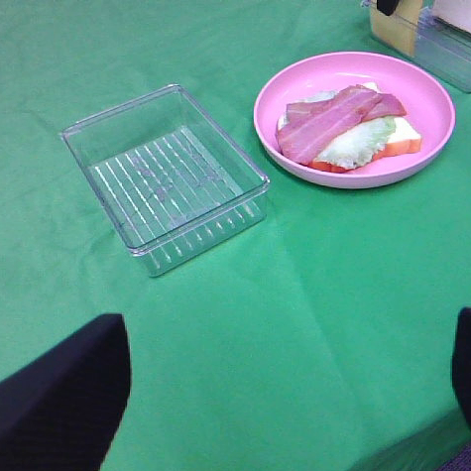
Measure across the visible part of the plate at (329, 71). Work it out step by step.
Real span ~ 20.7 cm
Edge pixels: (254, 119), (454, 119)
Span in pixels = 454 - 254 = 200 px
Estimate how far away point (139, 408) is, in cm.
35.6
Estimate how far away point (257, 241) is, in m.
0.449
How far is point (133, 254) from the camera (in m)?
0.388
